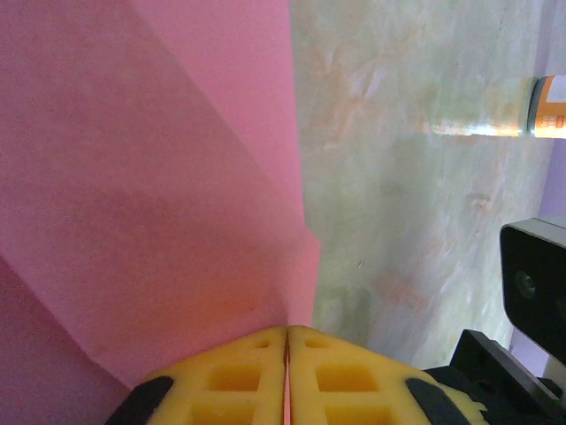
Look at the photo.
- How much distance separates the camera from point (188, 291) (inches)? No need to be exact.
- 3 in
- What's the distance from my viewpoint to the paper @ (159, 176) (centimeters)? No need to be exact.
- 6 cm
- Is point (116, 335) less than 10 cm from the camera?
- Yes
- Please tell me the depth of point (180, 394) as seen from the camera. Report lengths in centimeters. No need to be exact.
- 6 cm
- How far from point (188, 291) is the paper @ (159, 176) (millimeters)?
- 25 mm
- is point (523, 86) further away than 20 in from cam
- No
